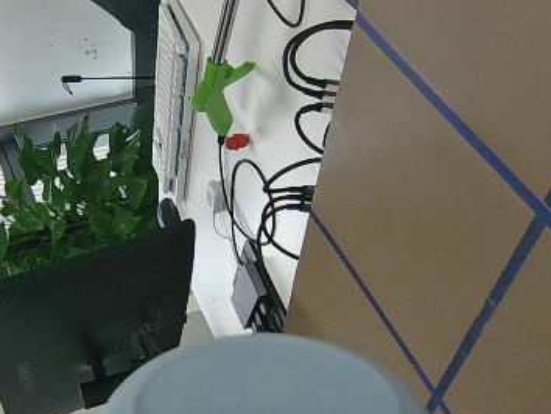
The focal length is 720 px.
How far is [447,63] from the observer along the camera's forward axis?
1.725ft

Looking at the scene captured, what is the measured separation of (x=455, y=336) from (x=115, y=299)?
557mm

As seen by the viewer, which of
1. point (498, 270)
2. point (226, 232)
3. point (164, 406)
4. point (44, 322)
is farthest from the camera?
point (226, 232)

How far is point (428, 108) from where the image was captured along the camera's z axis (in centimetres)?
56.0

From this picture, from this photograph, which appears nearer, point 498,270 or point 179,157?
point 498,270

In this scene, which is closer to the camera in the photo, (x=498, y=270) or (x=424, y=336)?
(x=498, y=270)

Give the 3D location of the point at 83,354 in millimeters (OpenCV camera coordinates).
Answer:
(-295, 227, 1089)

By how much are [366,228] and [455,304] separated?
12.6 cm

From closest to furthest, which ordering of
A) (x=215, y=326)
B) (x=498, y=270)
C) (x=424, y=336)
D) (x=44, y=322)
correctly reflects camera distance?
(x=498, y=270), (x=424, y=336), (x=44, y=322), (x=215, y=326)

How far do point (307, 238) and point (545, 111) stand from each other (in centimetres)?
38.9

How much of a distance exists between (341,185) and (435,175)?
0.494ft

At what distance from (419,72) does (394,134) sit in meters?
0.066

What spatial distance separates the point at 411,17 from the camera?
54.9 centimetres

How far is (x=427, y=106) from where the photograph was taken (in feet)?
1.834

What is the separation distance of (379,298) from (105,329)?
1.689 ft

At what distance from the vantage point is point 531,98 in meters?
0.464

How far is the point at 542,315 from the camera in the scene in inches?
19.84

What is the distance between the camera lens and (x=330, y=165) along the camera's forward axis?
0.721 metres

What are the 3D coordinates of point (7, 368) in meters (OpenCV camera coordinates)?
(-0.392, 0.236, 1.025)

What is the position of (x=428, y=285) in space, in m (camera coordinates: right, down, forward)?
(0.127, 0.066, 0.620)

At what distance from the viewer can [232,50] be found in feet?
3.507

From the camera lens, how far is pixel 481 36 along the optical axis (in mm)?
490

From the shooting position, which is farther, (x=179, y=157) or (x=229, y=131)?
(x=179, y=157)
